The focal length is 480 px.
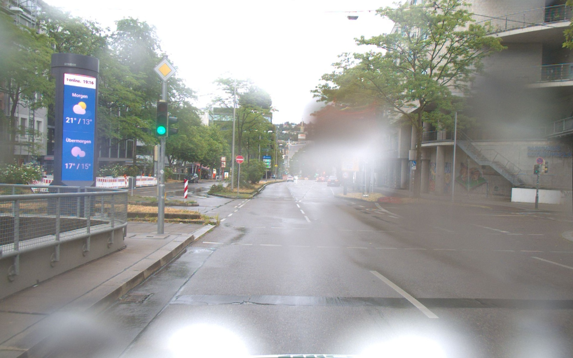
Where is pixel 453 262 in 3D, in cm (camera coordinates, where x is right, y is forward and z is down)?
(319, 948, 163)

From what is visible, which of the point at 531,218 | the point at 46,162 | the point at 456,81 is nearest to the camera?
the point at 531,218

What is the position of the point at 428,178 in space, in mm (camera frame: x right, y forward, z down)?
(14911, 52325, 279)

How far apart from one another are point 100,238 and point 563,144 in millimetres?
38005

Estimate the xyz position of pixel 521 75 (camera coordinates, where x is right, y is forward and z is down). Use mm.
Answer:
(18177, 38006, -7543)

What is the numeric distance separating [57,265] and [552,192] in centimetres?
3665

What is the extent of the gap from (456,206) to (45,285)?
28.7m

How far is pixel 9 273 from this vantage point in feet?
17.8

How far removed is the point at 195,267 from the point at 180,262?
701 mm

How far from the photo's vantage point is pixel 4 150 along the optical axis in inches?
1649

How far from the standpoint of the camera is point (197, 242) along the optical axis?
1145 centimetres

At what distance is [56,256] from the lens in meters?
6.47

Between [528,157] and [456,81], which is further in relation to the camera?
[528,157]

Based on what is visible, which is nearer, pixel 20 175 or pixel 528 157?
pixel 20 175

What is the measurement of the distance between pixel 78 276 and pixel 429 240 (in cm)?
956

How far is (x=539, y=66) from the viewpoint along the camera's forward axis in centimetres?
4082

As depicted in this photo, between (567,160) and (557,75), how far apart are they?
947 centimetres

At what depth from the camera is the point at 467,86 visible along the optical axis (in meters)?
41.7

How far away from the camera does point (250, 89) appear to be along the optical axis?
48688 mm

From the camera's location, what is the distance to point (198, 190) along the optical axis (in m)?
26.6

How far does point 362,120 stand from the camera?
1599 inches

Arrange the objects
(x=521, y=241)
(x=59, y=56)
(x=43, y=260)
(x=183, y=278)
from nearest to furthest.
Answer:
(x=43, y=260) → (x=183, y=278) → (x=521, y=241) → (x=59, y=56)

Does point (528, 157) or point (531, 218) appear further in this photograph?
point (528, 157)
